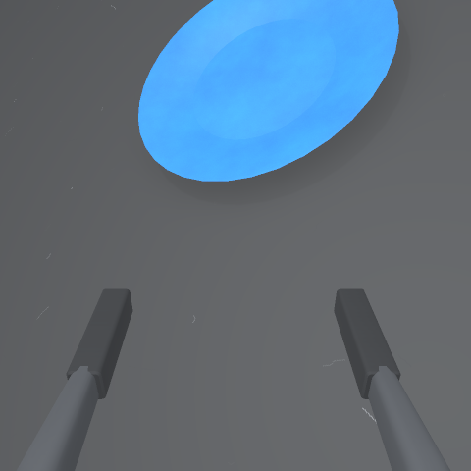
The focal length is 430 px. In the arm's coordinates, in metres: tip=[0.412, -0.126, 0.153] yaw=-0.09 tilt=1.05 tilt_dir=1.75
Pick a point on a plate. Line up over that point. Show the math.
Plate: pixel (263, 82)
Where the gripper would land if it went straight down: (338, 374)
Gap right in the image ≈ -0.035 m
Gap up in the image ≈ 0.239 m
Image right, in the arm's axes = (cos(yaw), sin(yaw)) = (cos(-0.09), sin(-0.09)) = (0.996, -0.090)
Image up, in the arm's axes = (-sin(yaw), cos(yaw)) = (0.090, 0.996)
Move = gap right * image right + gap up * image up = -0.035 * (0.996, -0.090) + 0.239 * (0.090, 0.996) = (-0.013, 0.241) m
Target = tip + move = (0.412, -0.126) + (-0.013, 0.241) = (0.399, 0.115) m
Length of the move = sqrt((-0.013)^2 + 0.241^2) = 0.241 m
Lined up before moving (within 0.02 m)? 0.241 >= 0.02, so no
